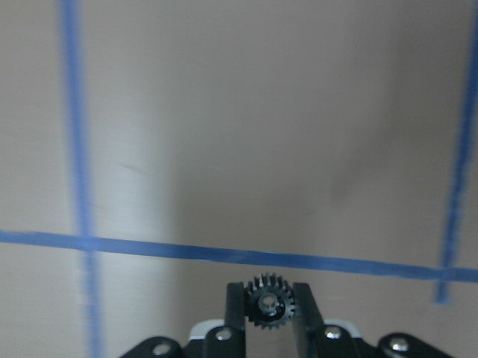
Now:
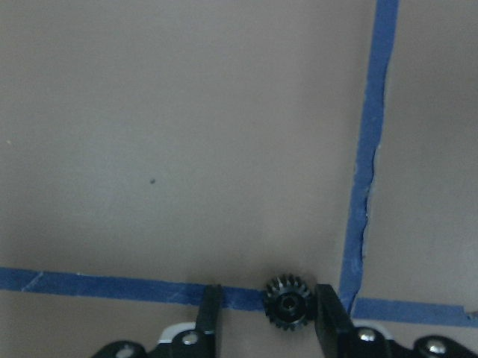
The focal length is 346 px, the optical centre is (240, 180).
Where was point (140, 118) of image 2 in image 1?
[304, 151]
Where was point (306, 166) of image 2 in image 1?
[418, 180]
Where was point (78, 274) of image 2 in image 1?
[262, 251]
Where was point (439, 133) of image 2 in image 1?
out of view
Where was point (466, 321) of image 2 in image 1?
out of view
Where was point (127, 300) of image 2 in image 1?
[293, 268]
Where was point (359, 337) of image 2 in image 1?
on the gripper
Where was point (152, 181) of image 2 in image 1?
[311, 192]
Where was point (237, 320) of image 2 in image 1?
[366, 281]
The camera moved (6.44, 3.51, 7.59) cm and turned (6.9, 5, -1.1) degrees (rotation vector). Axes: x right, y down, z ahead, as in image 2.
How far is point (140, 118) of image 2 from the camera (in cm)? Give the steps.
Same point in image 1: (304, 151)
Lens distortion: small
Corrected for the turn = (304, 151) rotated by (-6.9, -5, 1.1) degrees = (273, 194)
Shift in x = 273 - 140 = 133 px
Pixels from centre = 273 - 240 = 33 px
Depth = (focal length * move right - pixels from centre * move ahead) / shift = (346 * 6.44 - 33 * 7.59) / 133 = (2228.24 - 250.47) / 133 = 1977.77 / 133 = 14.9 cm
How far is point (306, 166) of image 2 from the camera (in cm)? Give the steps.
Same point in image 1: (418, 180)
Lens distortion: small
Corrected for the turn = (418, 180) rotated by (-6.9, -5, 1.1) degrees = (382, 224)
Shift in x = 382 - 306 = 76 px
Pixels from centre = 382 - 240 = 142 px
Depth = (focal length * move right - pixels from centre * move ahead) / shift = (346 * 6.44 - 142 * 7.59) / 76 = (2228.24 - 1077.78) / 76 = 1150.46 / 76 = 15.1 cm
